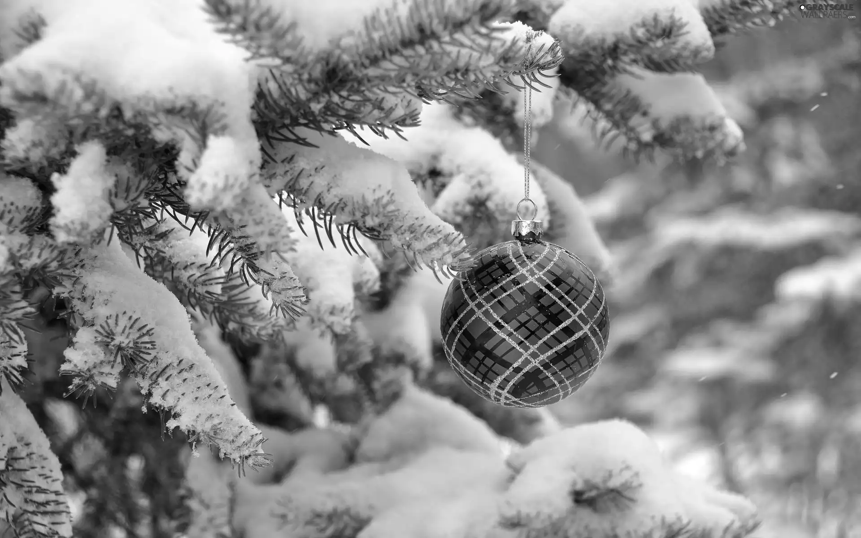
From the ornament hanging loop at (523, 222) to the silver ornament string at (528, 150) it is 3.7 cm.
Measured from the camera, the hanging ornament at (525, 315) is 39.9 cm away.
The estimated depth of the ornament hanging loop at (523, 222) from the camera is 43.4 cm.
